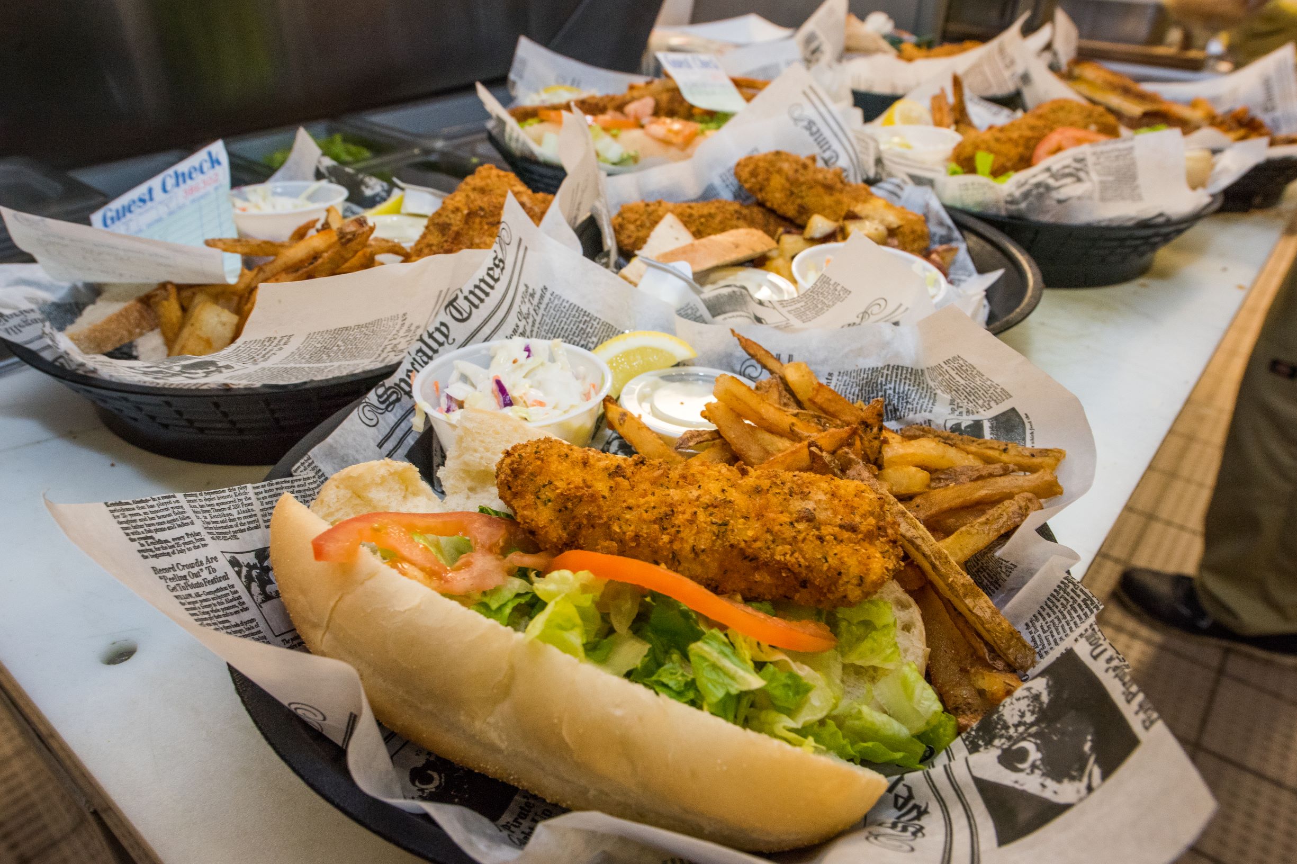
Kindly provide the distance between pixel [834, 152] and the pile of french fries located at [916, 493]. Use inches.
15.0 in.
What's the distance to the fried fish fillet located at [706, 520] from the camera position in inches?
10.7 in.
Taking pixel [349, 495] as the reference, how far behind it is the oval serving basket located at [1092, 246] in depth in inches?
10.4 in.
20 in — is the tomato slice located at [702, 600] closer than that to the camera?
Yes.
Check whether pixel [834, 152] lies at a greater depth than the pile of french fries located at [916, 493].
Yes.
